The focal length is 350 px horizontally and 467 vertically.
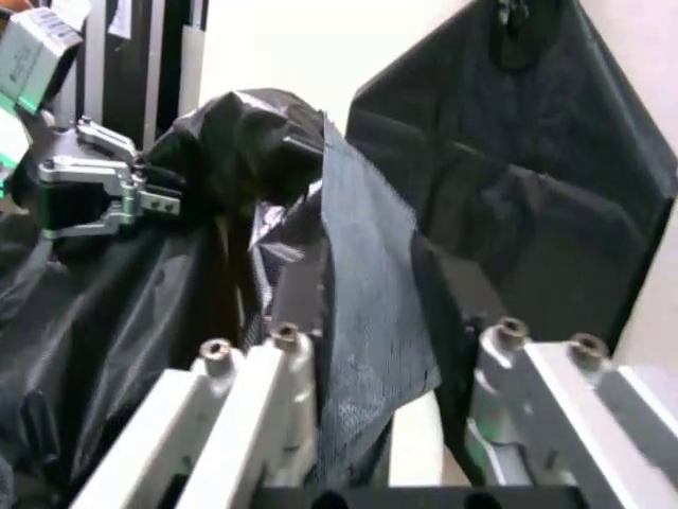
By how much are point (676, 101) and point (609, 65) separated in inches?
2.09

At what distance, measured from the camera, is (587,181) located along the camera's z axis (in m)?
0.270

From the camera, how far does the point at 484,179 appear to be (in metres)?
0.326

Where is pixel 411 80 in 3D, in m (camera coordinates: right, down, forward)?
(0.081, -0.140, 0.362)

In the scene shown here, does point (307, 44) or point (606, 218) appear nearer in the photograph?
point (606, 218)

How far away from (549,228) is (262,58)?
19.29 inches

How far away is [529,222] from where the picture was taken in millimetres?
297

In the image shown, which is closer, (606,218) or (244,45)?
(606,218)

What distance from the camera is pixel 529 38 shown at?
0.298m

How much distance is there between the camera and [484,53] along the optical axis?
32.0 cm

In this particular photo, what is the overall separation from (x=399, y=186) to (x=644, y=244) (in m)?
0.209

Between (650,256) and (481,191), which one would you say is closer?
(650,256)

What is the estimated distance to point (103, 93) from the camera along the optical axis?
1.069 m

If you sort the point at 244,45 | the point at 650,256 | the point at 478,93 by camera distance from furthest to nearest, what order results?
the point at 244,45, the point at 478,93, the point at 650,256

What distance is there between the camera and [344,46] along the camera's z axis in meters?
0.473

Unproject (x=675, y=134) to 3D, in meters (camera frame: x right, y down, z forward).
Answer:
(0.265, -0.072, 0.265)

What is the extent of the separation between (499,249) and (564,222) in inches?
2.09

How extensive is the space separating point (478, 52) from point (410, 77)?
0.068 metres

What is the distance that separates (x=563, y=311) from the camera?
11.04 inches

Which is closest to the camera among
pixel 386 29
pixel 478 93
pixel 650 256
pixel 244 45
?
pixel 650 256

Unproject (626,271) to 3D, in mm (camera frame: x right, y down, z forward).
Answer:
(217, 8, 253)

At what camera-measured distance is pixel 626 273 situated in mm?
253
